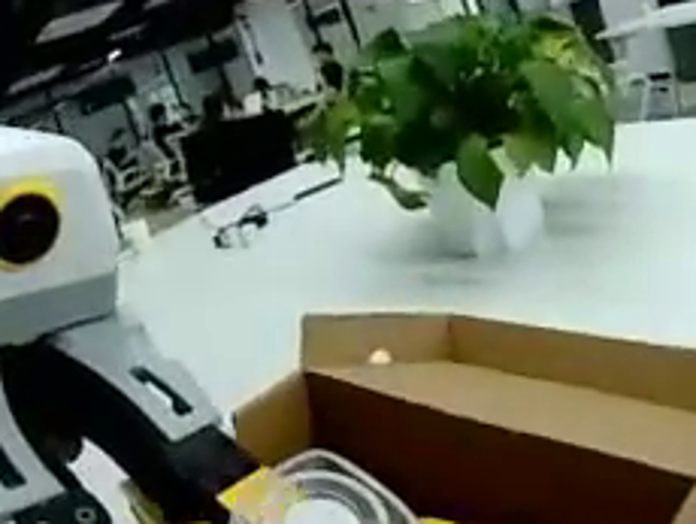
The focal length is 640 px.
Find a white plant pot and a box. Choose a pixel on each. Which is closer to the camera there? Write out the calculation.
White plant pot: at (479, 231), depth ≈ 74.9 cm
Box: at (582, 443), depth ≈ 26.1 cm
Depths: 26.1 < 74.9
Closer: box
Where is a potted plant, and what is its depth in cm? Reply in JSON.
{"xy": [473, 107], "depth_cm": 65.5}
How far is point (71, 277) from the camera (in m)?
0.19
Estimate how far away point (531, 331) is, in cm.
46.2
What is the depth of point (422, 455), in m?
0.36
